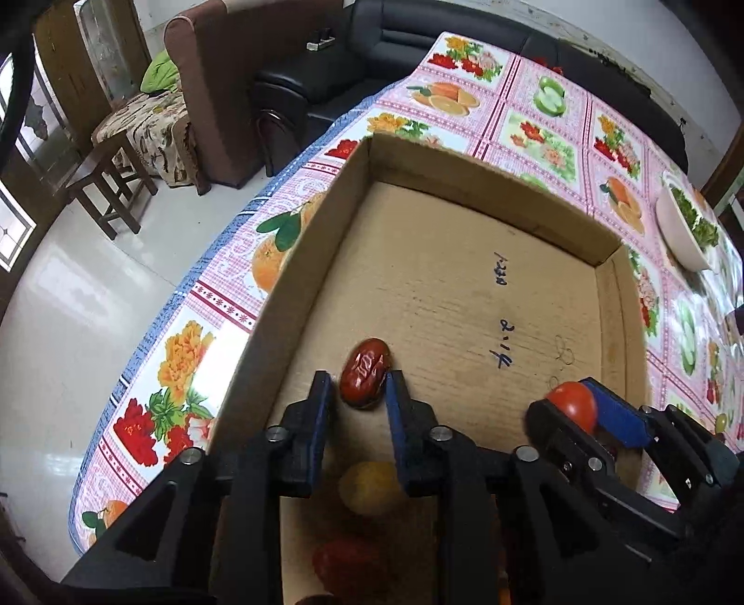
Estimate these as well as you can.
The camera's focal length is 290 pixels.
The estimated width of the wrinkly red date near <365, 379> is 1.8 centimetres.
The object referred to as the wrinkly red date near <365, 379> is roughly 3.2 centimetres long.
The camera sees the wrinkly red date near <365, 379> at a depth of 11.2 centimetres.
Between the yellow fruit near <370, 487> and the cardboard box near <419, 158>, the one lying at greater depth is the cardboard box.
